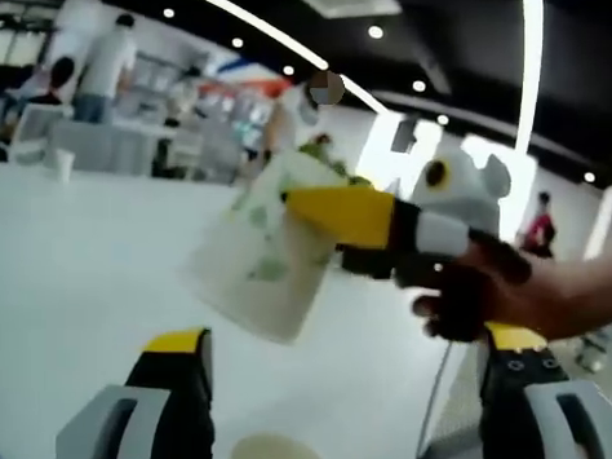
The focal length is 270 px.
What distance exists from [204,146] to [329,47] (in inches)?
112.89

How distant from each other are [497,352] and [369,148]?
595.7 centimetres

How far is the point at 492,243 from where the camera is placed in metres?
0.144

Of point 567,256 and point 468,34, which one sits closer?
point 468,34

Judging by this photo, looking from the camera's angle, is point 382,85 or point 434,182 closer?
point 434,182

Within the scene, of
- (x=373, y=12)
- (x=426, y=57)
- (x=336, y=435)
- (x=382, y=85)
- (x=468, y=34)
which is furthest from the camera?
(x=382, y=85)

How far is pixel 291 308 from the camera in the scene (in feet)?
0.419

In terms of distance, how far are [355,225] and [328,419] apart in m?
0.304

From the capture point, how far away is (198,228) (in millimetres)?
735

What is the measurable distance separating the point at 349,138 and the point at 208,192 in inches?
211.32

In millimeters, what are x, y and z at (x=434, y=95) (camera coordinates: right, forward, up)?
(2204, 4016, 2348)

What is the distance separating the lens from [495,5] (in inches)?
53.00

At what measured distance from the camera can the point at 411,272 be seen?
202 mm

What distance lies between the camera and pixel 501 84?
260.0 centimetres

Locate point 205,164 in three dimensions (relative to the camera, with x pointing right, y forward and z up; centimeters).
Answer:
(-95.7, 243.3, 59.2)

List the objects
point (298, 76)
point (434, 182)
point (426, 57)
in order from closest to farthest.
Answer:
point (434, 182) → point (426, 57) → point (298, 76)

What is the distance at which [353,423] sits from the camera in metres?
0.296

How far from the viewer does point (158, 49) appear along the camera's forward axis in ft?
11.658

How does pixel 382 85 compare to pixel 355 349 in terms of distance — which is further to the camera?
pixel 382 85

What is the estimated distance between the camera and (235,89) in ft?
15.578

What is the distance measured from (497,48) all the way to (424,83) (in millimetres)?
1670

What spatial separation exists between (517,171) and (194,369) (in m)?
5.494

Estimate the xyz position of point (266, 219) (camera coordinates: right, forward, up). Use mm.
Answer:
(-17, 121, 4)
